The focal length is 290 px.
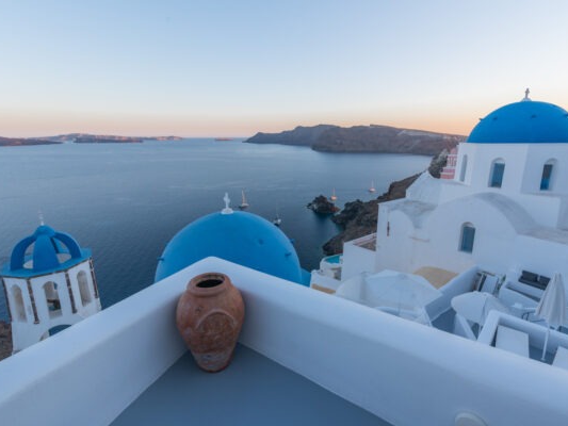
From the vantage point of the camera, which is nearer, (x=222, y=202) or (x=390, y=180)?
(x=222, y=202)

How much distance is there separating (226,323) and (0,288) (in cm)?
3208

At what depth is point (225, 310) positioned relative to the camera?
2.41 metres

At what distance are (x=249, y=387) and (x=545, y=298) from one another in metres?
4.63

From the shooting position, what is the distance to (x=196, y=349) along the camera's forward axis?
2.38 metres

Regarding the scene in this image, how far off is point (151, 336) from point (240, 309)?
716 millimetres

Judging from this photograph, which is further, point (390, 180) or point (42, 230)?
point (390, 180)

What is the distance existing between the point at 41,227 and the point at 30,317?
2746 mm

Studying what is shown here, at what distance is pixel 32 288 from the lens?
8325 mm

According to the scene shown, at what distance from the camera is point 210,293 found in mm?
2374

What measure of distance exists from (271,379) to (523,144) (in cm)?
1206

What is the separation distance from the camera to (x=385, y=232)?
14221 millimetres

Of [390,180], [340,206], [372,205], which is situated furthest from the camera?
[390,180]

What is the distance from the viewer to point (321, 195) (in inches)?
1987

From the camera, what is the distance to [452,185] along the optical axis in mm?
12092

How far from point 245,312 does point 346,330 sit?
99 centimetres

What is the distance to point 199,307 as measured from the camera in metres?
2.37

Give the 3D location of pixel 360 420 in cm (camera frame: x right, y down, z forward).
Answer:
(54, 145, 205)

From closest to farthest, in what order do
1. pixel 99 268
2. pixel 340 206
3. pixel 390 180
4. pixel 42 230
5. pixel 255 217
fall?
1. pixel 255 217
2. pixel 42 230
3. pixel 99 268
4. pixel 340 206
5. pixel 390 180

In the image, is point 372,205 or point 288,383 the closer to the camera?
point 288,383

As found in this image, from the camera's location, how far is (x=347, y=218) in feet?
137

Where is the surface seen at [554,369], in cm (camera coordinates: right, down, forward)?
(161, 93, 172)

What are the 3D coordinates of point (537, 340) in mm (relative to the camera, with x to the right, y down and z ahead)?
(4497, 2257, 5126)
